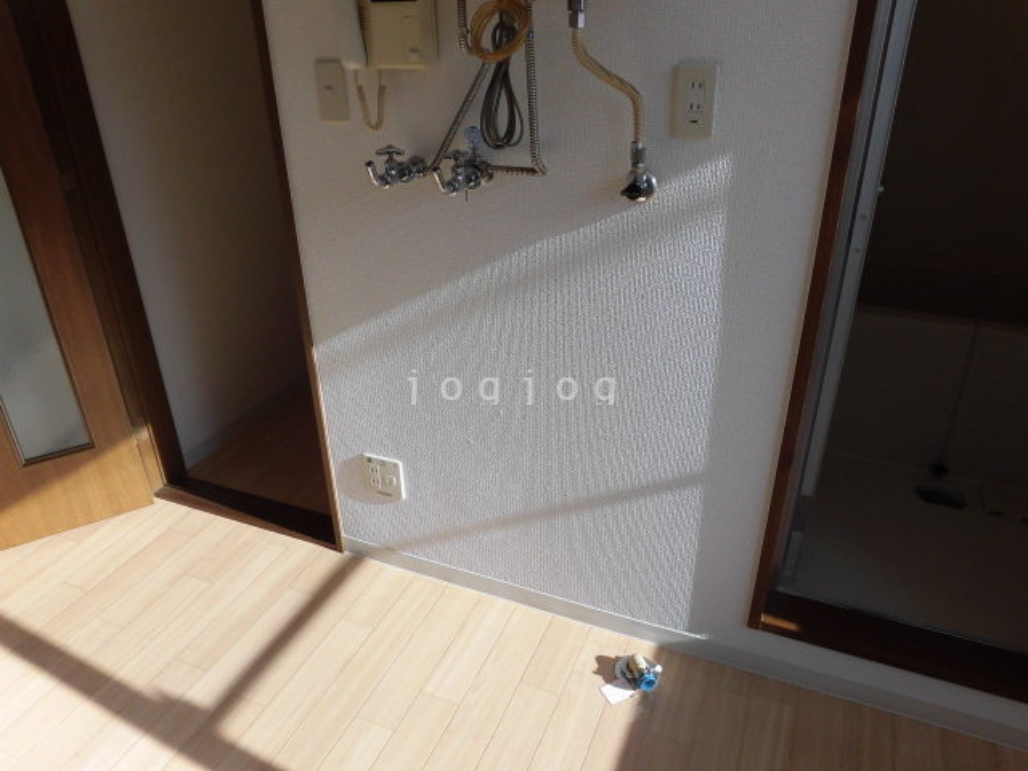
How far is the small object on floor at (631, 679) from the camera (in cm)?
161.9
